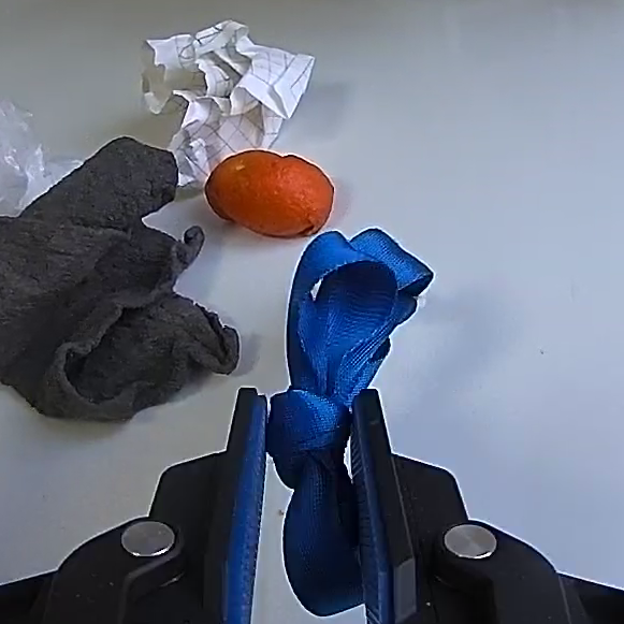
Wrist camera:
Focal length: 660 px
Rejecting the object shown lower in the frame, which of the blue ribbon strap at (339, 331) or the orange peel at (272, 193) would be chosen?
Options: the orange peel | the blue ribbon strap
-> the orange peel
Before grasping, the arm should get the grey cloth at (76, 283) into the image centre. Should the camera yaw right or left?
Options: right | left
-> left
